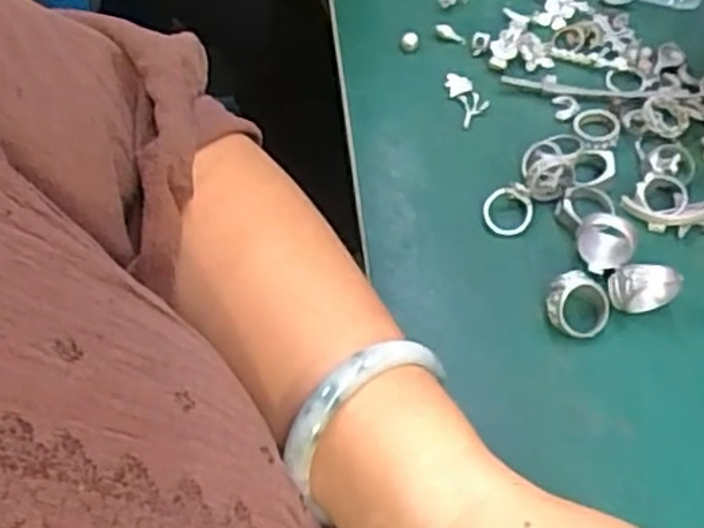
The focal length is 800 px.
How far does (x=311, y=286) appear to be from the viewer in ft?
0.92

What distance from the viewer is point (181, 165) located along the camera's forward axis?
273 mm

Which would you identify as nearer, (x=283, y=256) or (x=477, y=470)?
(x=477, y=470)

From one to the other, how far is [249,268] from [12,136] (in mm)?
93

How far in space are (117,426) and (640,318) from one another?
0.810ft

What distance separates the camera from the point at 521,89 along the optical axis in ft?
1.40

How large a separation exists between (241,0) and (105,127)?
0.84 meters

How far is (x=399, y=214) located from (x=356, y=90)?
0.285 feet

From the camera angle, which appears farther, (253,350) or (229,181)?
(229,181)

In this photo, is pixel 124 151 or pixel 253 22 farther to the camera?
pixel 253 22

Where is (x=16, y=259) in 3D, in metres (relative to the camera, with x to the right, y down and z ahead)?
(-0.081, -0.001, 0.190)

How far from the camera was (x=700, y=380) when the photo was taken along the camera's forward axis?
339mm

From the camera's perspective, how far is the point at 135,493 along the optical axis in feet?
0.59

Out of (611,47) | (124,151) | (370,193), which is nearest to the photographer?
(124,151)

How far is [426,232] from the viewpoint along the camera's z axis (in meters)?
0.38

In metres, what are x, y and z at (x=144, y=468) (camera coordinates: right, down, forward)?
(-0.048, 0.048, 0.185)

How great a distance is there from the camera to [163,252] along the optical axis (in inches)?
10.63

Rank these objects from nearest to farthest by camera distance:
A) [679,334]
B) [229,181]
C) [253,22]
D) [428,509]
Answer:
[428,509]
[229,181]
[679,334]
[253,22]

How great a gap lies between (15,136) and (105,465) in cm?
9.8

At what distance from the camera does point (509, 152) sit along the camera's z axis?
1.308 ft

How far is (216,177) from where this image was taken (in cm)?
29.7

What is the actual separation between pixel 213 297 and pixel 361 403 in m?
0.07

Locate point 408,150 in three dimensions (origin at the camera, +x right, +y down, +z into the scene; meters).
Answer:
(0.029, -0.059, 0.410)
